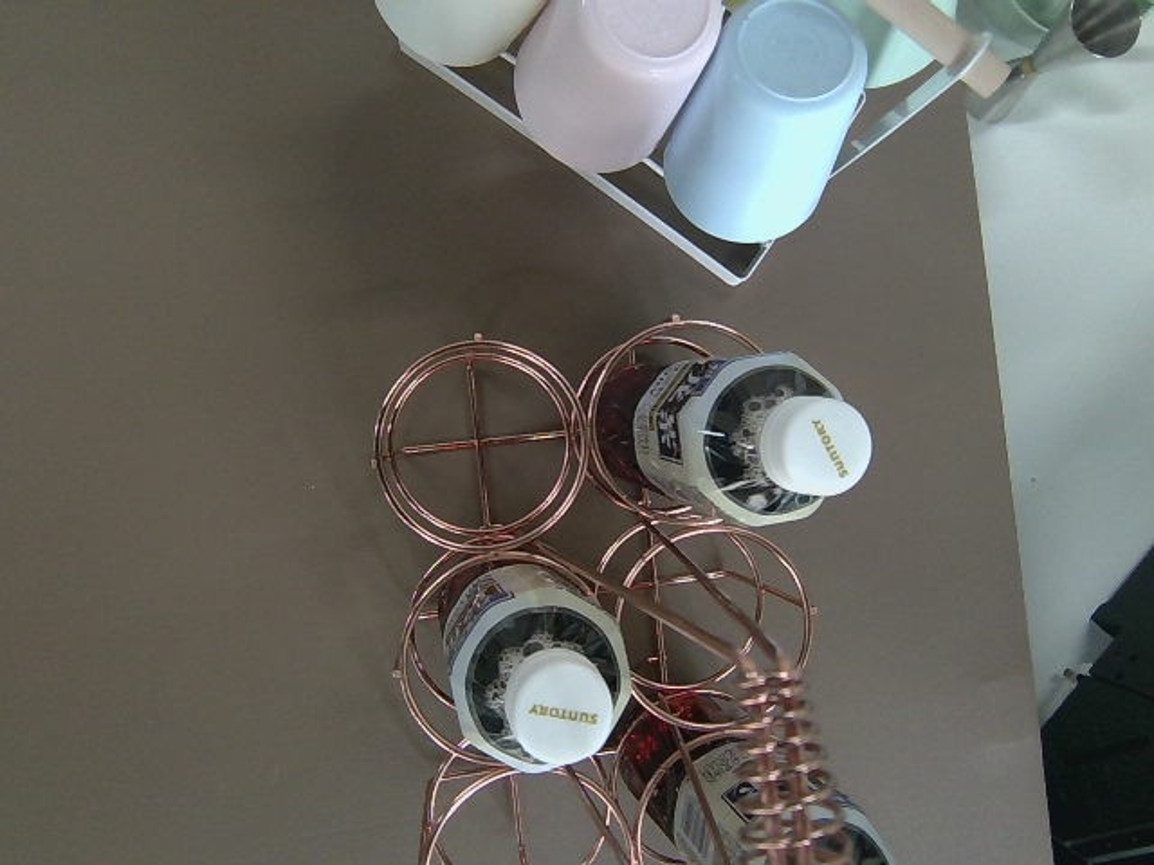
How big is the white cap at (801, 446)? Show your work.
True span: about 3.3 cm
Edges: (760, 446), (871, 446)
Span in the image = 871 - 760 = 111 px
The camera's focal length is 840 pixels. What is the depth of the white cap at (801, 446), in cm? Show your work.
Distance = focal length * true span / span in the image = 840 * 3.3 / 111 = 25.0 cm
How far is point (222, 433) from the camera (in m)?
0.438
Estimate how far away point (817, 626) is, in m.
0.481
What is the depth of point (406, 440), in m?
0.451
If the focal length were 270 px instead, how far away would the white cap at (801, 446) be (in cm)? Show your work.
Distance = focal length * true span / span in the image = 270 * 3.3 / 111 = 8.0 cm
